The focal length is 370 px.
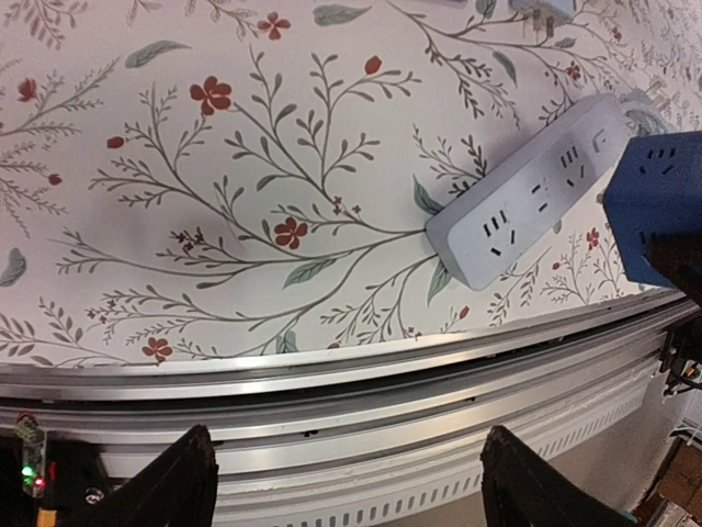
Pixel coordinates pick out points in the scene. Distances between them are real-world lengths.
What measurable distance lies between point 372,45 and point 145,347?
196mm

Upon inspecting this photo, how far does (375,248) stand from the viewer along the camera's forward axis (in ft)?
0.653

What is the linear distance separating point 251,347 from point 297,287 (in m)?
0.041

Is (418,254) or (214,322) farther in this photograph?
(418,254)

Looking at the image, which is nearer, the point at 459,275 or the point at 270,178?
the point at 270,178

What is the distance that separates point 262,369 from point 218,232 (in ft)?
0.270

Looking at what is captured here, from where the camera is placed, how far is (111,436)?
174 mm

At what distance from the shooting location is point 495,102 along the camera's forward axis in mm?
202

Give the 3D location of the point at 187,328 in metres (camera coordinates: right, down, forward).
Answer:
(-0.082, 0.036, 0.177)

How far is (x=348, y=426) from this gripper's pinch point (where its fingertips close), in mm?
143

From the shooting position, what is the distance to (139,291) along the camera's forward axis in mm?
165

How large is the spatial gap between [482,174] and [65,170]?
0.226 m

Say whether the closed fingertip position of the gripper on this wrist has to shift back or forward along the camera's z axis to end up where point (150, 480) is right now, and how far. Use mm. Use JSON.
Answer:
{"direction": "back", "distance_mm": 30}

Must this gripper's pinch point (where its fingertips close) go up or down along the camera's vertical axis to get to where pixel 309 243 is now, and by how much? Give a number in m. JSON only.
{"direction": "up", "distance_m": 0.060}

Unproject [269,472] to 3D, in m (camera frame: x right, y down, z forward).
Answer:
(-0.051, 0.139, 0.211)

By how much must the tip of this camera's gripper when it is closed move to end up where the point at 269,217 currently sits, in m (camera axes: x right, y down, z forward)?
(-0.038, -0.072, 0.085)

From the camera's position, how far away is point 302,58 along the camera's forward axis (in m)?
0.164

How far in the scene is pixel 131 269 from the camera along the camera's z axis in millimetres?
161

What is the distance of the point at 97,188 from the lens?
0.484ft

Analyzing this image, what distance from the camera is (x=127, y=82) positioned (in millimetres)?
141

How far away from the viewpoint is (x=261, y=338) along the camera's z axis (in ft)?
0.625

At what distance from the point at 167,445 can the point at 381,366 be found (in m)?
0.143

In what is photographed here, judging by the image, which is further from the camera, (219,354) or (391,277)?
(391,277)

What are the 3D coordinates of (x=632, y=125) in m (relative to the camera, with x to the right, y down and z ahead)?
(0.252, -0.117, 0.251)

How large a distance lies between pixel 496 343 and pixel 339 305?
14.1 cm
